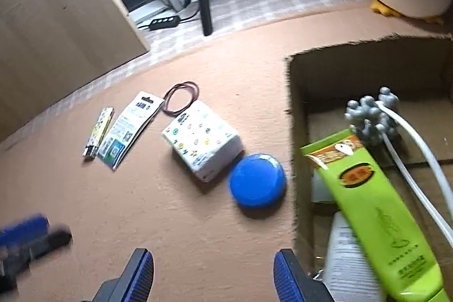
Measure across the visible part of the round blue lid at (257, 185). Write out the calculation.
Real size ≈ 4.8 cm
Endpoints: (257, 153), (257, 207)
Apparent size = 207 - 153 = 54 px
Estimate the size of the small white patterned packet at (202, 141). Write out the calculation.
Real size ≈ 5.5 cm
Endpoints: (182, 160), (225, 121)
Apparent size = √((225 - 182)² + (160 - 121)²) = 58 px
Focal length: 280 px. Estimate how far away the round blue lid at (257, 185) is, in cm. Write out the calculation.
Depth = focal length · real size / apparent size = 280 · 4.8 / 54 = 24.9 cm
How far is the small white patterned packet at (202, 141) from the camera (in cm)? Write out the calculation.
Depth = focal length · real size / apparent size = 280 · 5.5 / 58 = 26.6 cm
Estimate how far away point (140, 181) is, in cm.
31.7
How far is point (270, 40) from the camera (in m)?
0.324
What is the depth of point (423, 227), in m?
0.172
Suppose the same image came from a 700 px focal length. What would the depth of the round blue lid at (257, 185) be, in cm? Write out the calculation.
Depth = focal length · real size / apparent size = 700 · 4.8 / 54 = 62.2 cm
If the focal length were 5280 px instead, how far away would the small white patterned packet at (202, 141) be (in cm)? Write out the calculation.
Depth = focal length · real size / apparent size = 5280 · 5.5 / 58 = 500.7 cm
